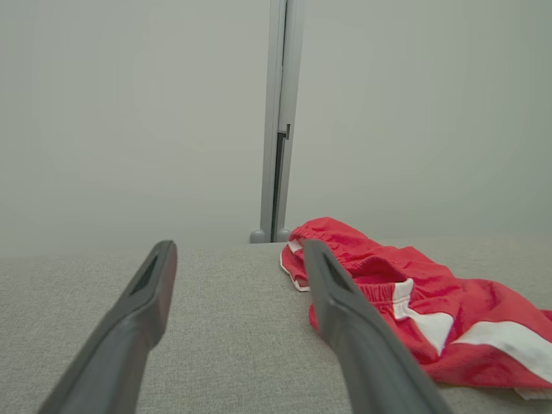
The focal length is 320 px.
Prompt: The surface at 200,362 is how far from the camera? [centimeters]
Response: 24.8 cm

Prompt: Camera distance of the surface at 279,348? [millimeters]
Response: 269 mm

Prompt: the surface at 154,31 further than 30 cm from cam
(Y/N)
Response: Y

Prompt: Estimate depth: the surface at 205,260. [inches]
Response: 16.5 in

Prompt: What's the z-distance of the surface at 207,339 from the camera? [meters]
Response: 0.272 m

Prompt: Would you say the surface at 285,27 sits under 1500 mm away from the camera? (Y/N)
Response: Y

